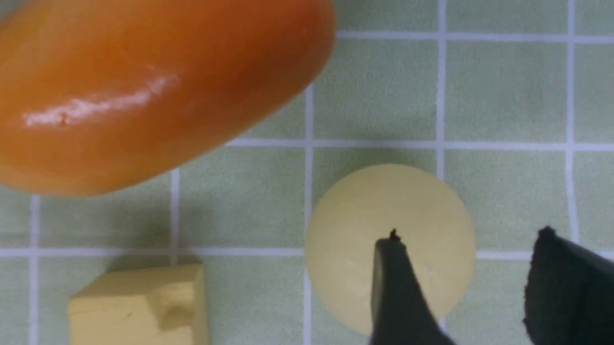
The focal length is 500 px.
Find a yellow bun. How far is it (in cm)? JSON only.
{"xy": [389, 196], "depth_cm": 15.0}
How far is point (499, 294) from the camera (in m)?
0.18
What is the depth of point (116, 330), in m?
0.15
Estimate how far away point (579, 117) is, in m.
0.18
